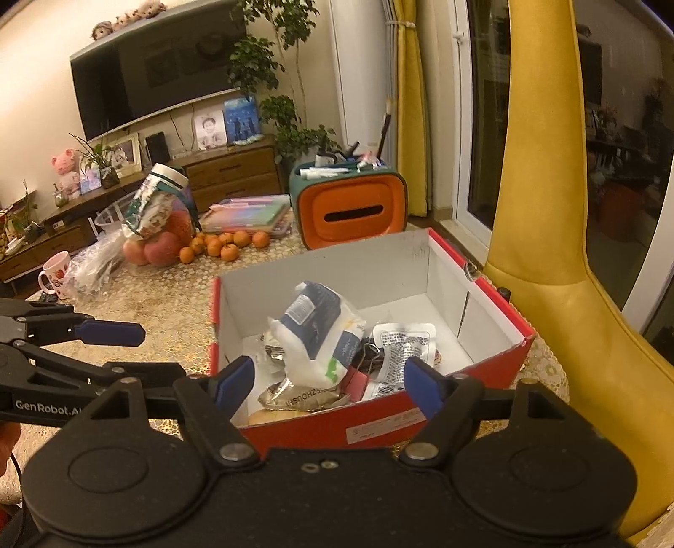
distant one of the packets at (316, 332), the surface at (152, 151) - The surface at (152, 151)
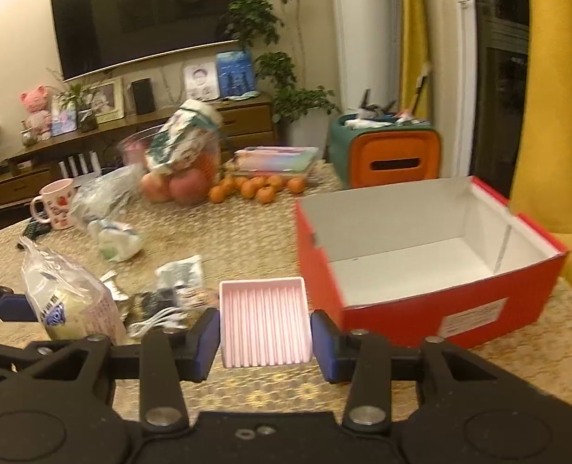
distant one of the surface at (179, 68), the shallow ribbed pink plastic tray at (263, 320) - The surface at (179, 68)
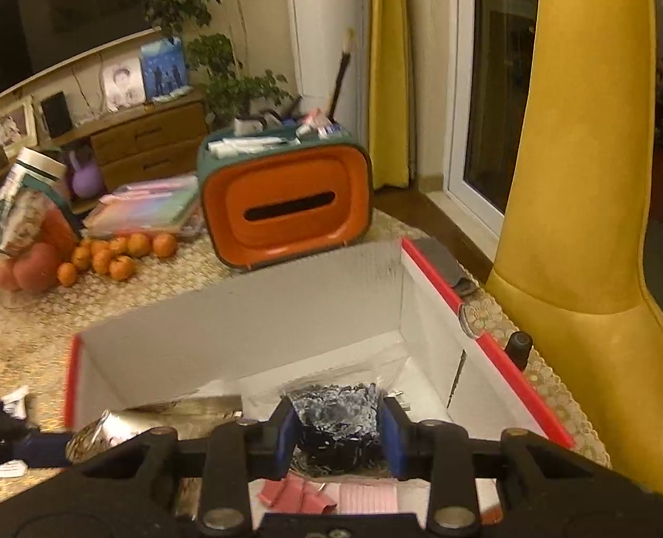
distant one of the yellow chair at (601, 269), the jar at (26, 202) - The jar
